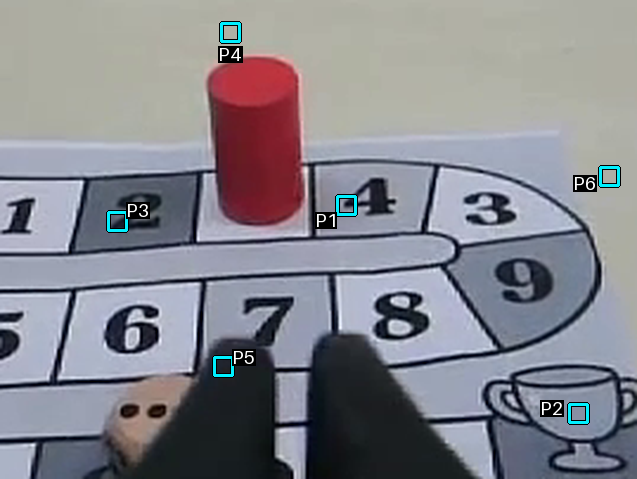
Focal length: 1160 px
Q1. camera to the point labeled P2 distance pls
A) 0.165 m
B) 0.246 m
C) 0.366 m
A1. C)

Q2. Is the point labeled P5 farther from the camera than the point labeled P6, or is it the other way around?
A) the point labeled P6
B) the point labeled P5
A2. A)

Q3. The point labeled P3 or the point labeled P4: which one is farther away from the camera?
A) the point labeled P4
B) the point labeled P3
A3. A)

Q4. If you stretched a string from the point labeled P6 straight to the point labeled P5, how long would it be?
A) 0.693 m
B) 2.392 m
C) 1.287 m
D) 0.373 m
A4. D)

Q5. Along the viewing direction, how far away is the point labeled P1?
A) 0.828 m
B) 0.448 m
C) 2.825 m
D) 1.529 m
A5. B)

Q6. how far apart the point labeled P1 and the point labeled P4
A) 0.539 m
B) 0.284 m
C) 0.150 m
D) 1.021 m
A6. C)

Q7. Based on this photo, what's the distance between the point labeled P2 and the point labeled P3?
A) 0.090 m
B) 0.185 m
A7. B)

